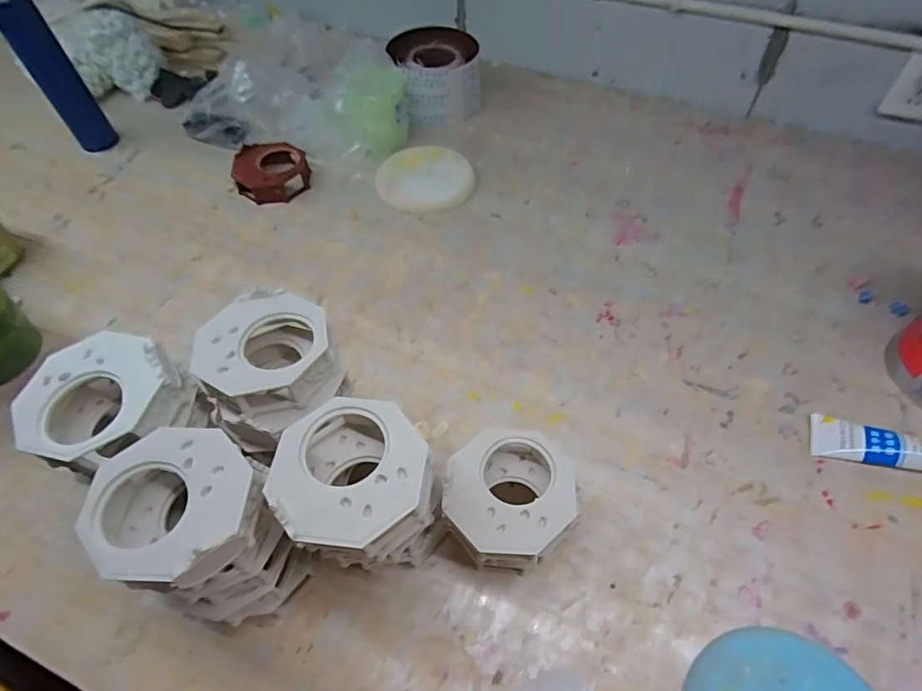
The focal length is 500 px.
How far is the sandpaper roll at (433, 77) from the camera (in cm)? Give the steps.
Opposite edges: (433, 26), (433, 127)
Real size ≈ 18.5 cm
Size in pixels = 127 - 26 = 101 px
Distance = focal length × real size / size in pixels = 500 × 18.5 / 101 = 91.6 cm
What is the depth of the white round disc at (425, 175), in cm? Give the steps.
Opposite edges: (374, 179), (475, 179)
Real size ≈ 16.9 cm
Size in pixels = 475 - 374 = 101 px
Distance = focal length × real size / size in pixels = 500 × 16.9 / 101 = 83.7 cm
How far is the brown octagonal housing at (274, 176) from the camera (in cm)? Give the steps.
Opposite edges: (231, 173), (311, 173)
Real size ≈ 13.4 cm
Size in pixels = 311 - 231 = 80 px
Distance = focal length × real size / size in pixels = 500 × 13.4 / 80 = 83.8 cm
